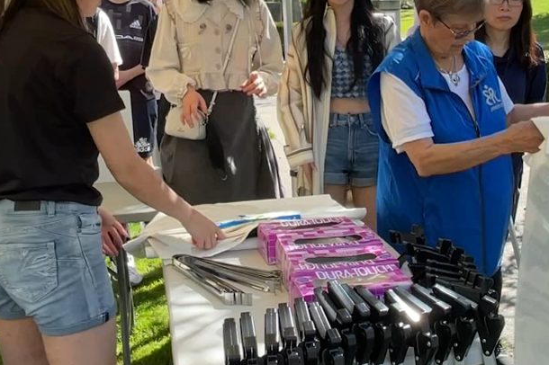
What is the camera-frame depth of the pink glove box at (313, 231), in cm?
202.0
